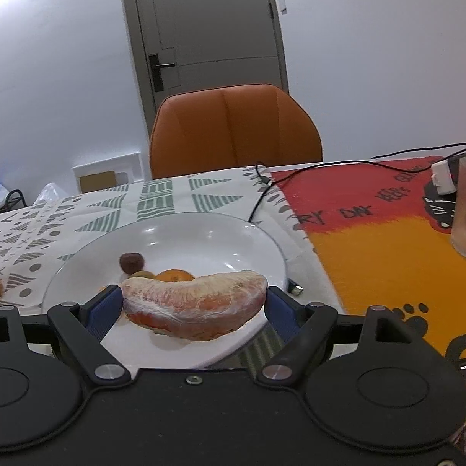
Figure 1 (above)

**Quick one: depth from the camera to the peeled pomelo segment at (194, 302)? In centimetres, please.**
12.1cm.

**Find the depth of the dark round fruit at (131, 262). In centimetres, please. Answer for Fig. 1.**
27.5cm.

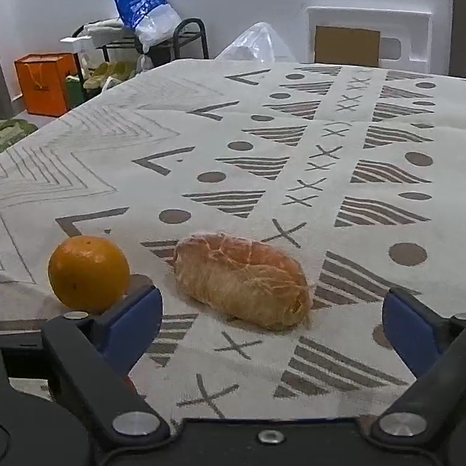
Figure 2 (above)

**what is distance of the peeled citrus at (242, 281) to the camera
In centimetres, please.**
19.5cm.

